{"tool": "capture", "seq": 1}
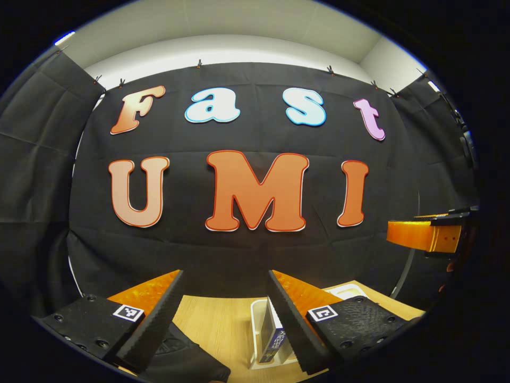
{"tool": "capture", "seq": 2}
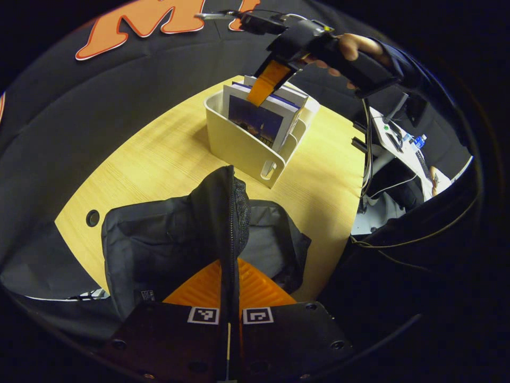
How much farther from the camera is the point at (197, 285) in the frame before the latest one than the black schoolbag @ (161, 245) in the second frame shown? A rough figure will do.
34 centimetres.
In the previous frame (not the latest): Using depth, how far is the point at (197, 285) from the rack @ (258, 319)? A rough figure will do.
37 centimetres.
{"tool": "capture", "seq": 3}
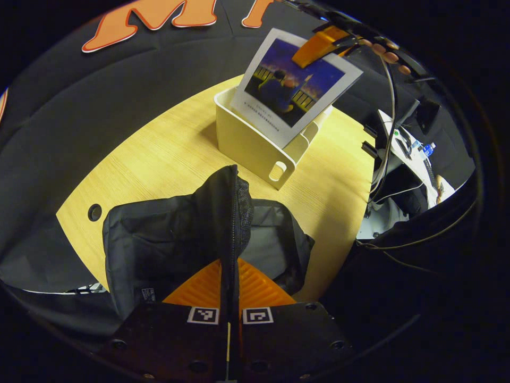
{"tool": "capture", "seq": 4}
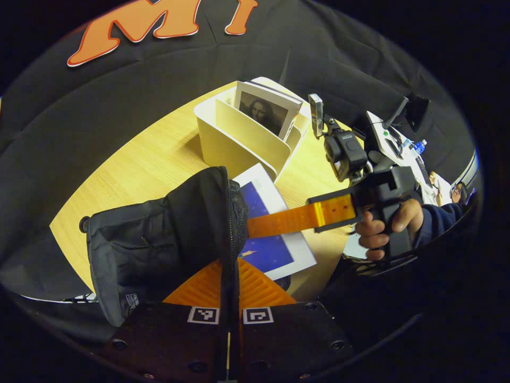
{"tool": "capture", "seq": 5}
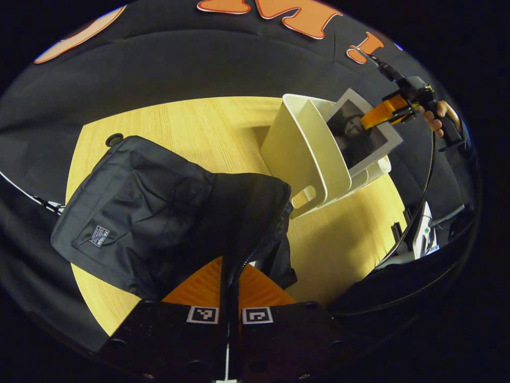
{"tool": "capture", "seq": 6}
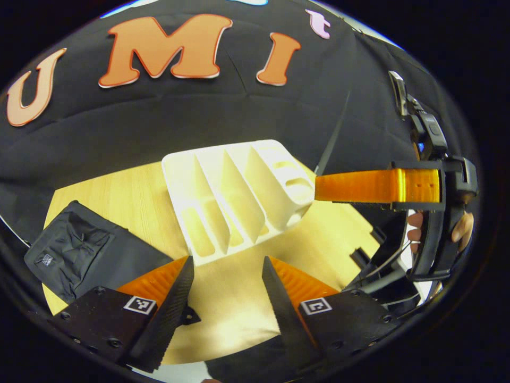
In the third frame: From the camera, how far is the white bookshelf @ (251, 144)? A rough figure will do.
39 centimetres.
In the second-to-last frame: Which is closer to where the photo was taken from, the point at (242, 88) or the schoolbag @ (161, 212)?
The schoolbag @ (161, 212).
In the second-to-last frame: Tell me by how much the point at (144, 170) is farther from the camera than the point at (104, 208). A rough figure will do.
6 centimetres.
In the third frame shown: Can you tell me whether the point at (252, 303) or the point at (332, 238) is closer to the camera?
The point at (252, 303).
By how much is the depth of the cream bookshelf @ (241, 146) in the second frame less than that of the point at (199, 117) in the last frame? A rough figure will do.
18 centimetres.
